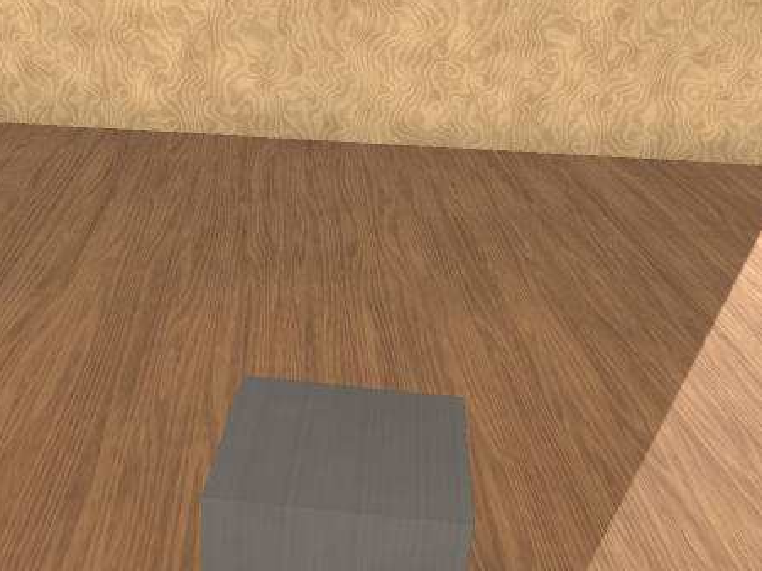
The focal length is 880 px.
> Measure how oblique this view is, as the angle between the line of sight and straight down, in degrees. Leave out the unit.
66
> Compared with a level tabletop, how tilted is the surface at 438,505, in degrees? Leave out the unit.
0
